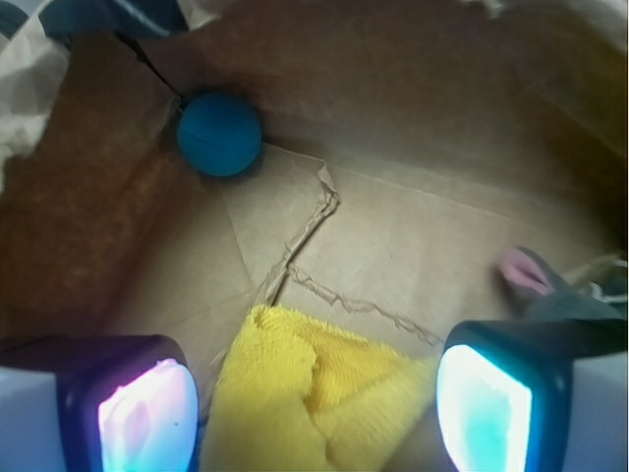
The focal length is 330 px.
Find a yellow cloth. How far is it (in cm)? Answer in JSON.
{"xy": [314, 392], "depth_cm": 9.8}
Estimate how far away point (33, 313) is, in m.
0.142
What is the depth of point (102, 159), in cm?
14.9
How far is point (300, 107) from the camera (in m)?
0.165
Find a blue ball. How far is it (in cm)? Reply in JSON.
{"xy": [220, 135], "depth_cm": 14.9}
